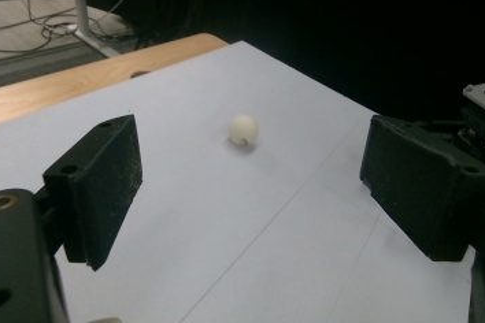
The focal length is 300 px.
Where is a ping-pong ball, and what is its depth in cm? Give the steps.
Location: (244, 127)
Endpoints: (229, 130), (258, 130)
Size in pixels = 258 - 229 = 29 px
True size ≈ 3.6 cm
Depth = focal length * true size / size in pixels = 300 * 3.6 / 29 = 37.2 cm
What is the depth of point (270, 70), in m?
0.58
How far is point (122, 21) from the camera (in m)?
2.19
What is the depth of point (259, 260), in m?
0.28
